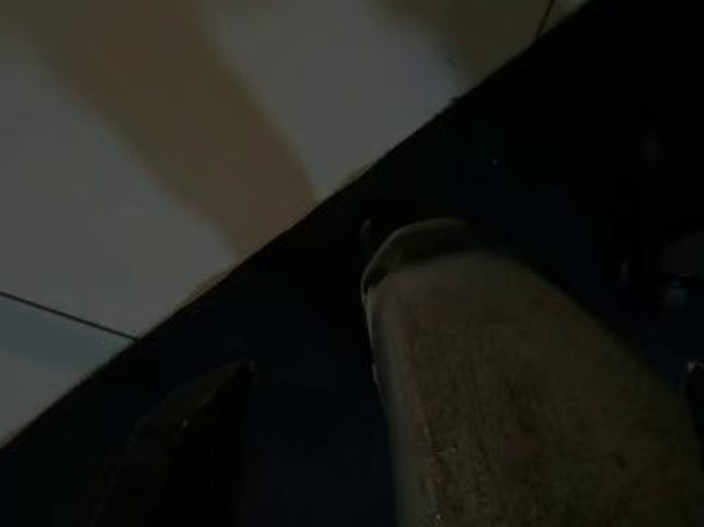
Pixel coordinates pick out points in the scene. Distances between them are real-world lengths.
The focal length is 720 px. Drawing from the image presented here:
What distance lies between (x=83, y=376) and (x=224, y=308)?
5.09 inches

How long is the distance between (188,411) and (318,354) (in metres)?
0.541

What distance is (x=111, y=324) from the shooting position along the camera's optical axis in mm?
603

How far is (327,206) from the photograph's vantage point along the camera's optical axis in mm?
600

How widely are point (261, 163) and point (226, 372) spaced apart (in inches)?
19.61

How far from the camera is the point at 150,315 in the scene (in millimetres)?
605

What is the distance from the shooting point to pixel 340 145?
59.0cm

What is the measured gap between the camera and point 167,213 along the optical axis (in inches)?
23.19

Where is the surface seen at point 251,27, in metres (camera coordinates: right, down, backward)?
(-0.076, -0.180, -0.564)

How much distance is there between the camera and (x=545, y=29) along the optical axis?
58.6 centimetres

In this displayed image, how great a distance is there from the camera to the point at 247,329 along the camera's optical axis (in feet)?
2.018

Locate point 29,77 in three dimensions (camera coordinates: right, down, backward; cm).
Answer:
(-23.7, -13.7, -55.6)

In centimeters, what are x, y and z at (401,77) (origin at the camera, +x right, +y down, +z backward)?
(4.1, -14.9, -58.4)

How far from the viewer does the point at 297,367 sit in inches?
24.57

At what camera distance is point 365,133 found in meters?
0.590

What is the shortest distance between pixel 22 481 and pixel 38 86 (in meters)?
0.326

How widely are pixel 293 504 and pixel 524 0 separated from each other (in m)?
0.473

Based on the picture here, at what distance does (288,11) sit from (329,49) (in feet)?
0.135
